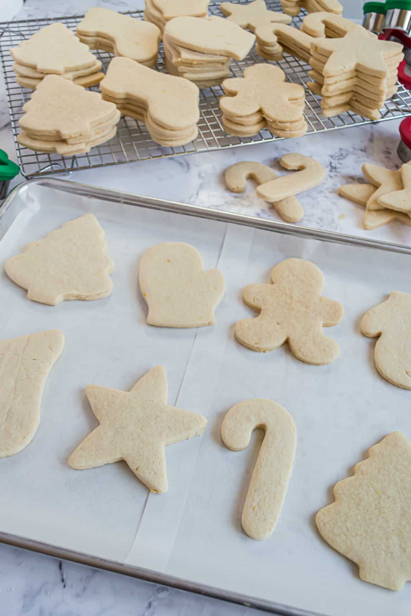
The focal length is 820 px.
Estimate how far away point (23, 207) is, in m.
0.617
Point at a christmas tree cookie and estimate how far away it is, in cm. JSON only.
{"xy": [65, 264], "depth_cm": 58.5}
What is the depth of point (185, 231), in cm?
61.7
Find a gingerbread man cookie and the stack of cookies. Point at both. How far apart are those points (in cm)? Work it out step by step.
Gingerbread man cookie: pixel (291, 314), depth ≈ 56.8 cm
Stack of cookies: pixel (66, 118), depth ≈ 62.6 cm
Difference across the image ≈ 22.4 cm
Depth difference = 62.6 − 56.8 = 5.8 cm
Distance = √(difference across the image² + depth difference²) = √(22.4² + 5.8²) = 23.1 cm
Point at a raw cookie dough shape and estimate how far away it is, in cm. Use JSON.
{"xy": [266, 459], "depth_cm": 50.1}
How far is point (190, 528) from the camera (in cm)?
47.7
